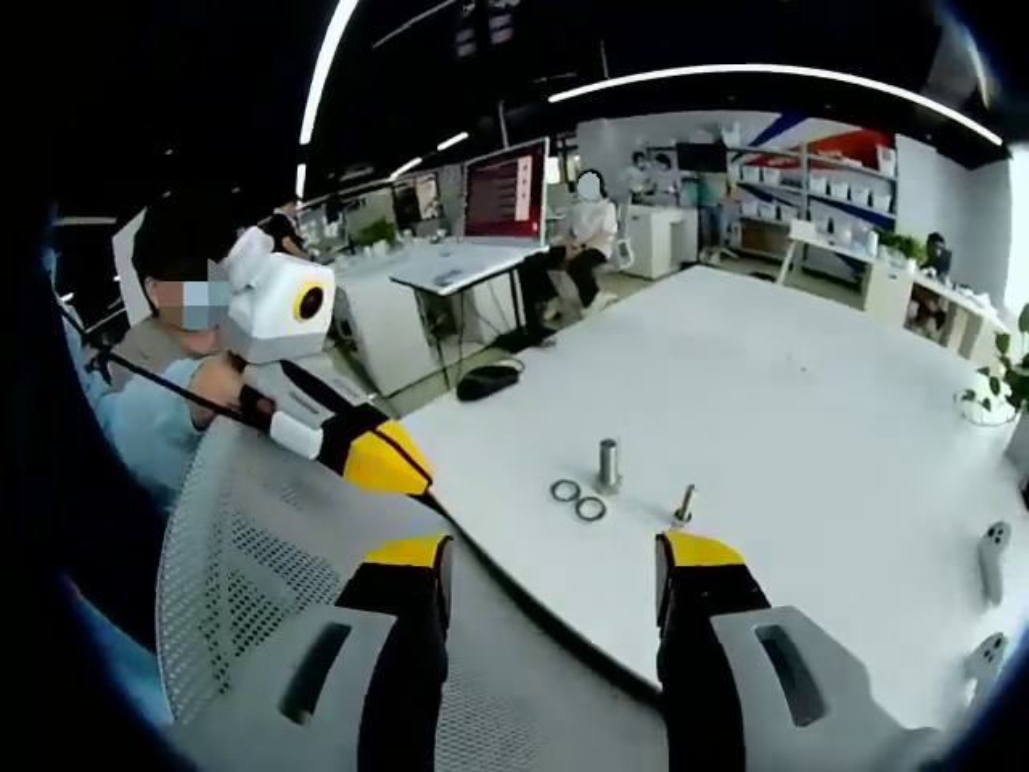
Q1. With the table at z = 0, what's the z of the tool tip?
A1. roughly 0.193 m

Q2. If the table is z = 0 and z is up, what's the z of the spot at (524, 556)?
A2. roughly 0.000 m

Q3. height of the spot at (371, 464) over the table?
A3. roughly 0.200 m

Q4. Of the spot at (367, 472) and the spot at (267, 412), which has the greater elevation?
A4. the spot at (267, 412)

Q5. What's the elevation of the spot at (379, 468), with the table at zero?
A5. roughly 0.196 m

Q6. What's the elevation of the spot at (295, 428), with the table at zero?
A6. roughly 0.232 m

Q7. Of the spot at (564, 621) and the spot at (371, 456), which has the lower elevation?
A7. the spot at (564, 621)

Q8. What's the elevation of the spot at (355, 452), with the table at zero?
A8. roughly 0.209 m

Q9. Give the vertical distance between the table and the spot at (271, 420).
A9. roughly 0.239 m

